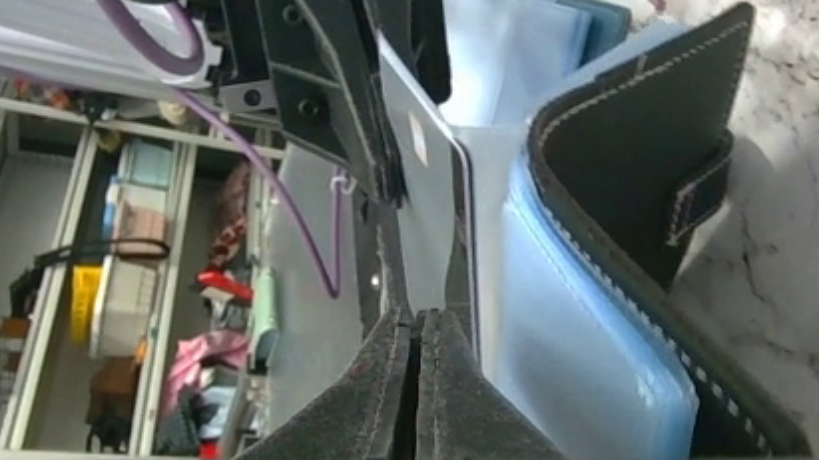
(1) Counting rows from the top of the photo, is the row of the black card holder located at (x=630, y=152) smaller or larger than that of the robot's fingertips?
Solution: Smaller
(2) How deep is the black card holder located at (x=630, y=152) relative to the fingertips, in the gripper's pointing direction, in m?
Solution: Approx. 0.042 meters
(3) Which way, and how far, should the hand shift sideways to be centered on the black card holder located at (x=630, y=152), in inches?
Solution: 1.7 inches to the right
